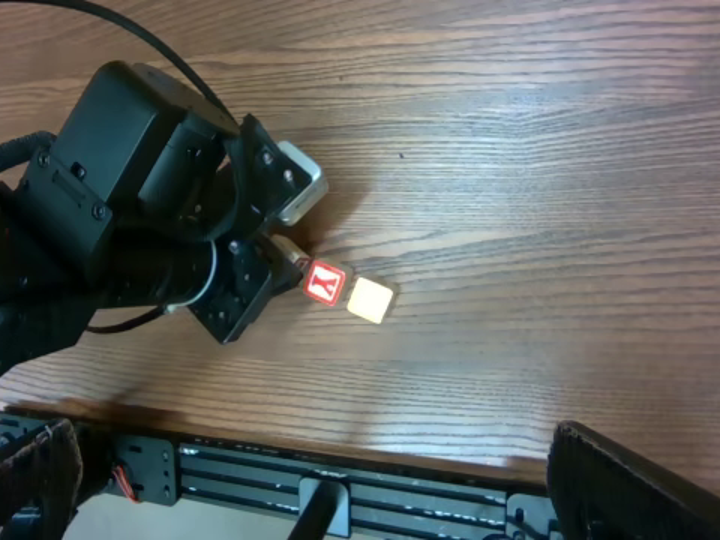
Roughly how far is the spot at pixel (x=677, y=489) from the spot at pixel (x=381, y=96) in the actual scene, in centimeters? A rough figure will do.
Around 38 cm.
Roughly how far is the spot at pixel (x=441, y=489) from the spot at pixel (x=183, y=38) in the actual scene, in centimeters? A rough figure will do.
Around 46 cm.
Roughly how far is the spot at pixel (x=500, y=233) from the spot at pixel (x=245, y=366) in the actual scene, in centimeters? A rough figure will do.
Around 26 cm.
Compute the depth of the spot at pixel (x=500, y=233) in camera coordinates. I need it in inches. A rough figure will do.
Its depth is about 16 in.
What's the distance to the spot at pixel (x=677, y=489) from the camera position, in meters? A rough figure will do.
Roughly 0.07 m from the viewpoint.
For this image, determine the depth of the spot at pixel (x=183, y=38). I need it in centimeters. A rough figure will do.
Its depth is about 44 cm.
